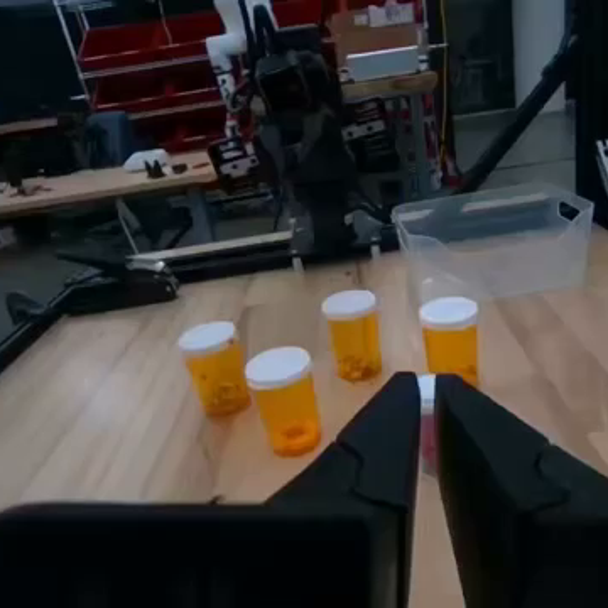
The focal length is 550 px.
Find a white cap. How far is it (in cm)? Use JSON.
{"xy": [277, 369], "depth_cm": 37.7}
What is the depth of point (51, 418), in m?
0.49
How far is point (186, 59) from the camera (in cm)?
323.9
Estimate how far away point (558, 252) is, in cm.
58.3
